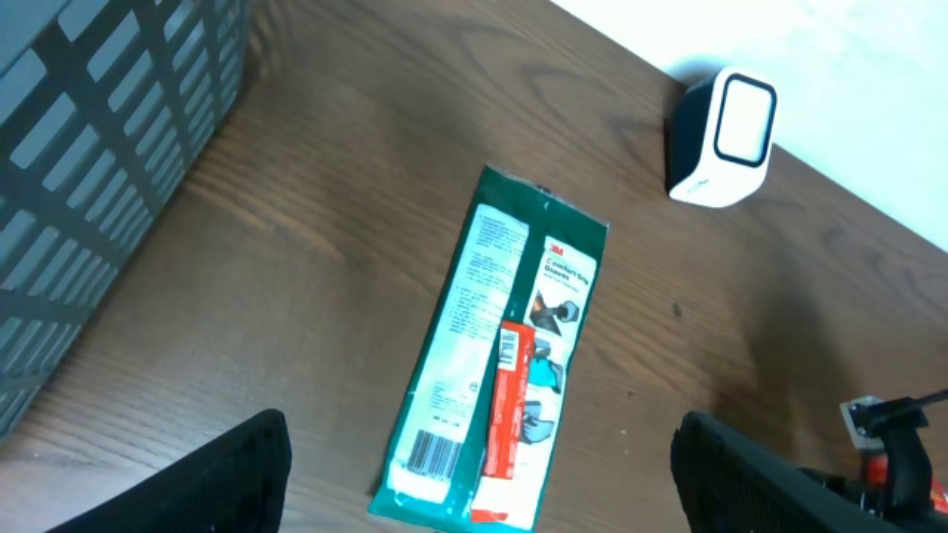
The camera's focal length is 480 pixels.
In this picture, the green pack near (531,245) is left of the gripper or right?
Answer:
For the green pack near (531,245), it's right.
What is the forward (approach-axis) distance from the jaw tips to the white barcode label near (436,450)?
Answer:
19.7 centimeters.
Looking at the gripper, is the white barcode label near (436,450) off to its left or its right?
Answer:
left
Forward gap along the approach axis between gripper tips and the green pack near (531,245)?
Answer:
Approx. 32.9 centimeters.
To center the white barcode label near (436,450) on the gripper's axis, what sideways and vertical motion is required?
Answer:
Go 3.2 centimeters left and 21.5 centimeters down.
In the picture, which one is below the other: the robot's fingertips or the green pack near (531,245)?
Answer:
In the picture, the robot's fingertips are below the green pack near (531,245).
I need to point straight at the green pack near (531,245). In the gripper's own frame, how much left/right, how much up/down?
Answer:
Move 4.7 centimeters right and 10.1 centimeters down.
